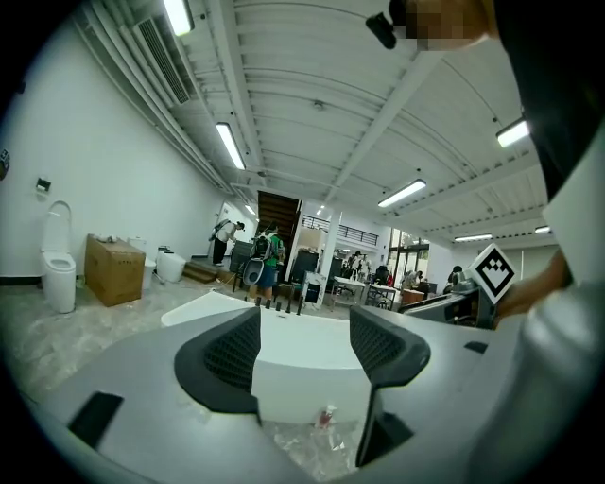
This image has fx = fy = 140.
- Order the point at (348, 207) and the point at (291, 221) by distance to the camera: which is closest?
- The point at (348, 207)
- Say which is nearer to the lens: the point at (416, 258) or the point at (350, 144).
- The point at (350, 144)
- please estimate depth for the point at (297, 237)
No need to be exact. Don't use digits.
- Four hundred six centimetres
